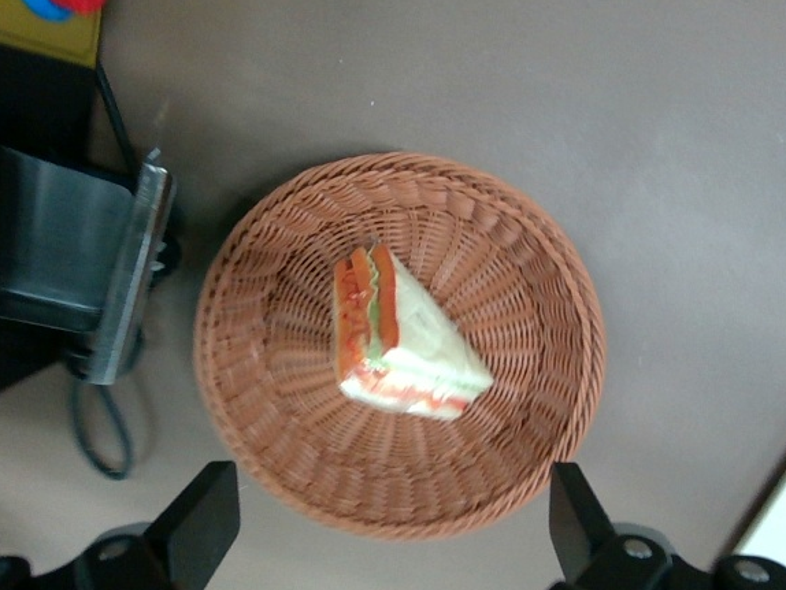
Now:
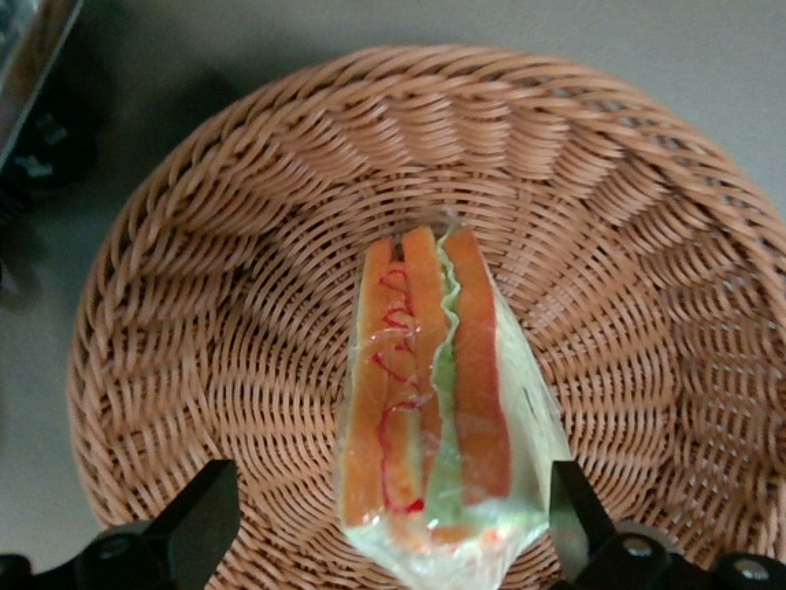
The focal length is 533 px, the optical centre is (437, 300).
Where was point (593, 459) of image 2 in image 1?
[498, 357]
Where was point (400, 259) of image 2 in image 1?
[351, 267]
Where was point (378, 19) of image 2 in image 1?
[312, 142]
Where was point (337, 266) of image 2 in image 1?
[321, 278]
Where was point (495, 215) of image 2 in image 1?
[400, 231]
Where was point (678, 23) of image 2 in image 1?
[473, 103]
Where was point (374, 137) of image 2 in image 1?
[322, 208]
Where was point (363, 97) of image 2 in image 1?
[310, 193]
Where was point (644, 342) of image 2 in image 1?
[505, 282]
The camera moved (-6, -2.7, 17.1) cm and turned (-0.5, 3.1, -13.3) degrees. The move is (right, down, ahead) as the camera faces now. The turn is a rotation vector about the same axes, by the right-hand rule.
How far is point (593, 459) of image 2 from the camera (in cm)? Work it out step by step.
In image 1: (498, 357)
Lens distortion: small
Without the rotation = (498, 357) rotated by (0.5, -3.1, 13.3) degrees = (455, 361)
Disparity in x = 455 - 593 = -138 px
Pixels from centre = 455 - 437 = 18 px
Depth = (focal length × move right - pixels from centre × move ahead) / disparity = (533 × (-6) - 18 × 17.1) / (-138) = (-3198 - 307.8) / (-138) = -3505.8 / (-138) = 25.4 cm
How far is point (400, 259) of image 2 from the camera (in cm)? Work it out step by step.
In image 1: (351, 267)
Lens distortion: small
Without the rotation = (351, 267) rotated by (0.5, -3.1, 13.3) degrees = (332, 240)
Disparity in x = 332 - 400 = -68 px
Pixels from centre = 332 - 437 = -105 px
Depth = (focal length × move right - pixels from centre × move ahead) / disparity = (533 × (-6) - (-105) × 17.1) / (-68) = (-3198 - (-1795.5)) / (-68) = -1402.5 / (-68) = 20.6 cm
